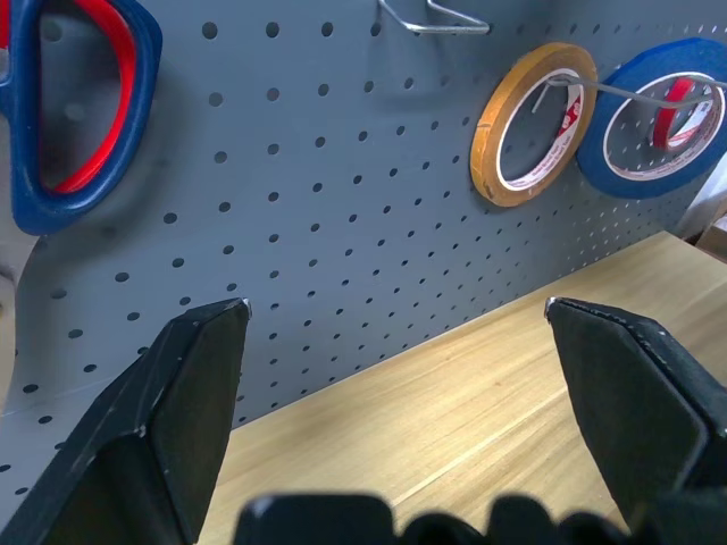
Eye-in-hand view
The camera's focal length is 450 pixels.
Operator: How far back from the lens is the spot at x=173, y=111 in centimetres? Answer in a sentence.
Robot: That's 16.7 cm.
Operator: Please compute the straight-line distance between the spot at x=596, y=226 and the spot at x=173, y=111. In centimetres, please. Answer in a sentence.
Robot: That's roughly 41.9 cm.
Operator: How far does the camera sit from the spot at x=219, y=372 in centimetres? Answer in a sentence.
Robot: I'd say 8.5 cm.
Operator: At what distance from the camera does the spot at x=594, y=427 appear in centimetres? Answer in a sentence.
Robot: I'd estimate 8.6 cm.
